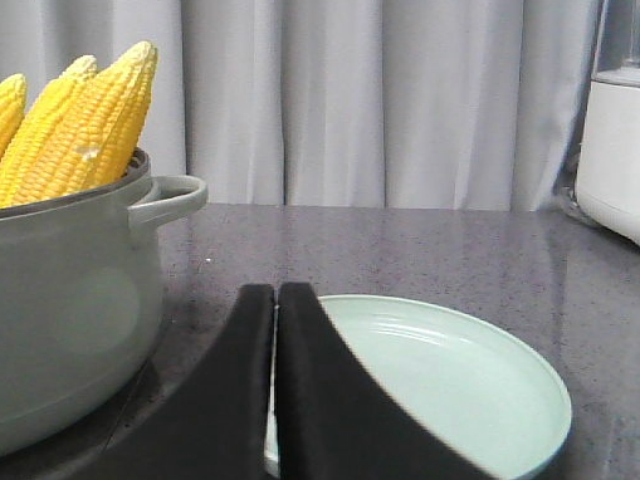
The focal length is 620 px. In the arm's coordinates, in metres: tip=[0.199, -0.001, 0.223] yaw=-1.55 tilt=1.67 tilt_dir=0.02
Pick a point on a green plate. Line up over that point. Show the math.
Green plate: pixel (441, 375)
Where the gripper would land: below the picture
Error right in the picture ~ 0.114 m
Error up in the picture ~ 0.236 m
Picture right, in the arm's axes = (cos(yaw), sin(yaw)) = (cos(-1.55), sin(-1.55)) = (0.021, -1.000)
Picture up, in the arm's axes = (-sin(yaw), cos(yaw)) = (1.000, 0.021)
Move = error right * picture right + error up * picture up = 0.114 * (0.021, -1.000) + 0.236 * (1.000, 0.021) = (0.238, -0.109) m
New position = tip + move = (0.199, -0.001) + (0.238, -0.109) = (0.437, -0.110) m
Distance to move = sqrt(0.238**2 + (-0.109)**2) = 0.262 m
Lined up already (within 0.02 m)? 0.262 >= 0.02, so no
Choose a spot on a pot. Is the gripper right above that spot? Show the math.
Pot: pixel (15, 308)
Where the gripper would land: below the picture
Error right in the picture ~ -0.115 m
Error up in the picture ~ 0.156 m
Picture right, in the arm's axes = (cos(yaw), sin(yaw)) = (cos(-1.55), sin(-1.55)) = (0.021, -1.000)
Picture up, in the arm's axes = (-sin(yaw), cos(yaw)) = (1.000, 0.021)
Move = error right * picture right + error up * picture up = -0.115 * (0.021, -1.000) + 0.156 * (1.000, 0.021) = (0.154, 0.118) m
New position = tip + move = (0.199, -0.001) + (0.154, 0.118) = (0.353, 0.117) m
Distance to move = sqrt(0.154**2 + 0.118**2) = 0.194 m
Lined up (within 0.02 m)? 0.194 >= 0.02, so no
